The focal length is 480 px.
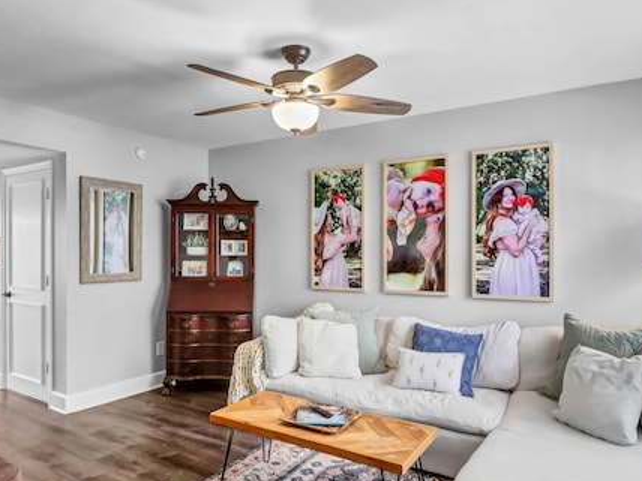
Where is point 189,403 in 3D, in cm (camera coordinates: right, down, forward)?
(-115, 143, 410)

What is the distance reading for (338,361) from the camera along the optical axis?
3.49 meters

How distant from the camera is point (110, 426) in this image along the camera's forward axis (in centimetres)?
357

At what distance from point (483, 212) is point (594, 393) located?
1.58 meters

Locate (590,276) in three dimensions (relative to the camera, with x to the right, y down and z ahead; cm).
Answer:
(185, 25, 334)

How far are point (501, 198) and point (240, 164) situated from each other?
2.62 meters

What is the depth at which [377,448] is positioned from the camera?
7.32ft

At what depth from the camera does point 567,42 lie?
2646 millimetres

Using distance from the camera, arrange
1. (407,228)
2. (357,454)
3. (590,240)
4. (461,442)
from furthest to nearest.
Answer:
(407,228) > (590,240) > (461,442) > (357,454)

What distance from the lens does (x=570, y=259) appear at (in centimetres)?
340

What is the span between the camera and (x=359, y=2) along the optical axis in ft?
7.05

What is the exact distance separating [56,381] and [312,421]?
2692 millimetres

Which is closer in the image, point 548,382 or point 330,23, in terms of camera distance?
point 330,23

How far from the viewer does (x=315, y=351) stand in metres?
3.53

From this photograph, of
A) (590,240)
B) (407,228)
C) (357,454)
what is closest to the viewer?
(357,454)

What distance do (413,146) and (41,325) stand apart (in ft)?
12.0

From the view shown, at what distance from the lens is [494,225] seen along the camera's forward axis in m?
3.64

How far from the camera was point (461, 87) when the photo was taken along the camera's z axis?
10.9 feet

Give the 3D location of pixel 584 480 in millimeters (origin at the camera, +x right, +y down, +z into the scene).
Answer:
(1061, 970, 1957)

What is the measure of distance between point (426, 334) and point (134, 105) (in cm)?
277

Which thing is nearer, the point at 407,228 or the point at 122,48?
the point at 122,48

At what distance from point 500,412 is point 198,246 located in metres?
3.08

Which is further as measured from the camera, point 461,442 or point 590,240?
point 590,240
